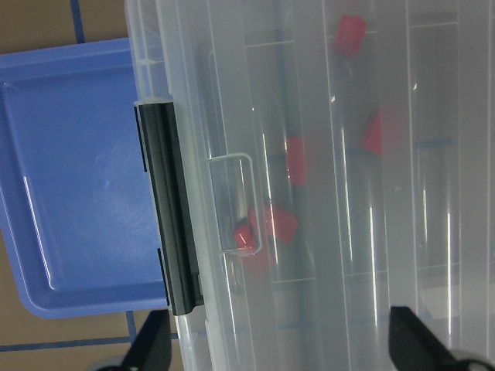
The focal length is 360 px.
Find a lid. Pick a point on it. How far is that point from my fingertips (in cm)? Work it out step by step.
Where the fingertips would meet: pixel (277, 315), depth ≈ 16.0 cm
Lid: pixel (78, 224), depth ≈ 46.2 cm
Ahead = object depth - fingertip depth = 46.2 - 16.0 = 30.2 cm
Right of the fingertips ≈ -23.3 cm
Down from the fingertips ≈ -0.9 cm
Straight-line distance = sqrt(ahead^2 + right^2 + down^2) = sqrt(30.2^2 + (-23.3)^2 + (-0.9)^2) = 38.2 cm
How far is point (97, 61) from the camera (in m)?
0.408
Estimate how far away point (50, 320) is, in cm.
49.4
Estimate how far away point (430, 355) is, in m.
0.111
